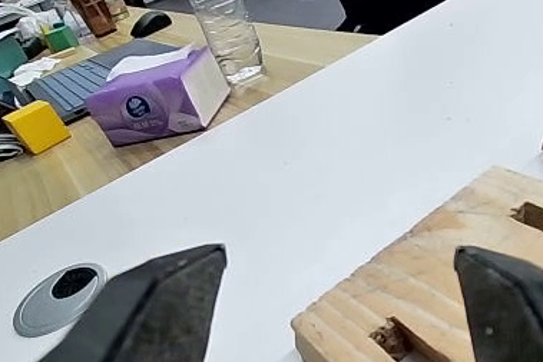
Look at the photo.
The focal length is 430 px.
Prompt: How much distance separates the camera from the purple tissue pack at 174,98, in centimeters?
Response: roughly 44 cm

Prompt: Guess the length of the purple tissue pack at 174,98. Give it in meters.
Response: roughly 0.14 m

